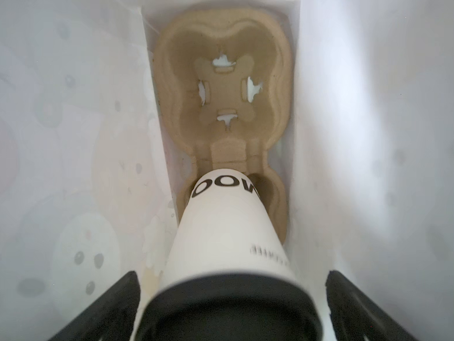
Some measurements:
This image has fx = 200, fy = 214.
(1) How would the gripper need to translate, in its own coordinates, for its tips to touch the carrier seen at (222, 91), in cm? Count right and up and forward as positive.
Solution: -1.1, 6.8, 13.1
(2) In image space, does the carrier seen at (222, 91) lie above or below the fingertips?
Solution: above
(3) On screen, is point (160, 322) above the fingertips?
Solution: no
